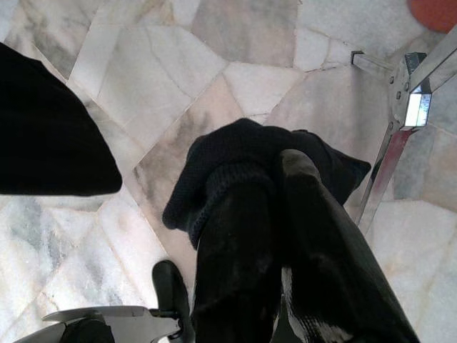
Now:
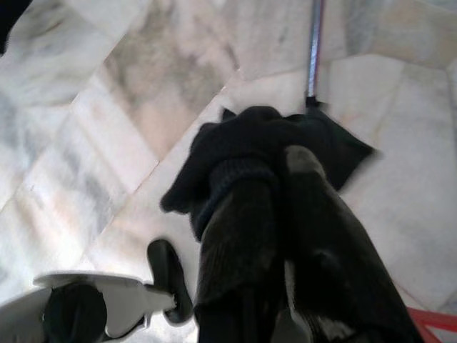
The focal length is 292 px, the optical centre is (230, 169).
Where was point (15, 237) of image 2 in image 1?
out of view
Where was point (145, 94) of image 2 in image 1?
hidden
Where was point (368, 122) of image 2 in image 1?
[416, 277]
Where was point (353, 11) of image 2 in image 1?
[402, 151]
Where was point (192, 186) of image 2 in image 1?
on the gripper
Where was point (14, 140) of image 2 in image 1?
[38, 241]
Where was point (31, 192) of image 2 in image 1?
[53, 298]
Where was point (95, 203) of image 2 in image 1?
hidden
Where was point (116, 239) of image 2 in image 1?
out of view
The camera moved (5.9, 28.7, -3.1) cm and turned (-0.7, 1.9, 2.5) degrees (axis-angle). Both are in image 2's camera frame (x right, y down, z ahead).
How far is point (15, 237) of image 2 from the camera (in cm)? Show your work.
Match in image 1: out of view, so can't triangulate
Depth by eye ≈ 77.4 cm
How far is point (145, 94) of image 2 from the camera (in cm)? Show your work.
Match in image 1: hidden, so can't triangulate
Depth by eye ≈ 71.7 cm
